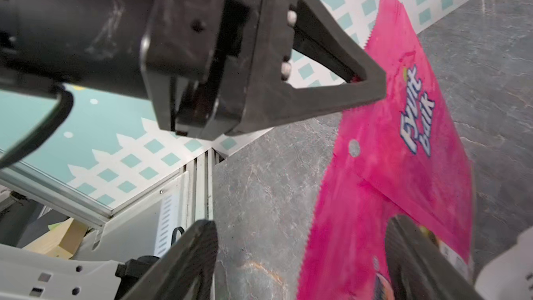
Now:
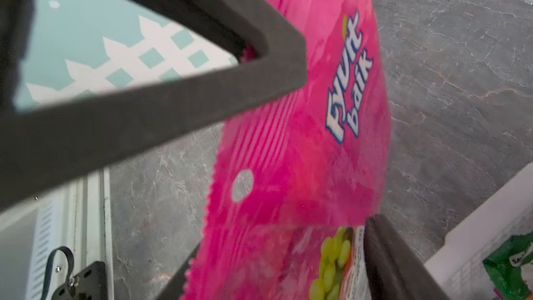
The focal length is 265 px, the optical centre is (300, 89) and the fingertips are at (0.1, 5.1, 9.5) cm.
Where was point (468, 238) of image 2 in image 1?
out of view
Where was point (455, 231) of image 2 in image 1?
[528, 232]
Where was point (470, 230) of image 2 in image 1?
out of view
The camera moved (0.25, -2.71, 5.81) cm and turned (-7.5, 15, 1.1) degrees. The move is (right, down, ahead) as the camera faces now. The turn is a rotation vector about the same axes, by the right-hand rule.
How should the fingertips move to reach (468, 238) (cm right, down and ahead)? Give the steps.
Same point in image 1: out of view, so can't triangulate
Estimated depth ~ 19.2 cm
Right of the camera ~ 12.2 cm
Down from the camera ~ 10.1 cm
From the fingertips = (right, down, depth) - fingertips = (12.2, 10.1, 19.2) - (0.1, 5.1, 9.5) = (12.1, 5.0, 9.7) cm
If I closed now, would that point be between the fingertips? no
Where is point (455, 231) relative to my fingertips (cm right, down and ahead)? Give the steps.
Same point in image 1: (528, 232)
Lens distortion: small
Without the rotation = (528, 232) rotated by (7.5, -15, -1.1) degrees = (421, 169)
Shift in y = 169 - 231 = -62 px
Pixels from centre = 169 - 89 = 80 px
Depth = (focal length * move down - pixels from centre * move ahead) / shift = (265 * (-2.71) - 80 * 5.81) / (-62) = (-718.15 - 464.8) / (-62) = -1182.95 / (-62) = 19.1 cm
Right of the camera ~ 11.2 cm
Down from the camera ~ 9.6 cm
From the fingertips = (right, down, depth) - fingertips = (11.2, 9.6, 19.1) - (0.1, 5.1, 9.5) = (11.1, 4.5, 9.6) cm
If I closed now, would that point be between the fingertips? no
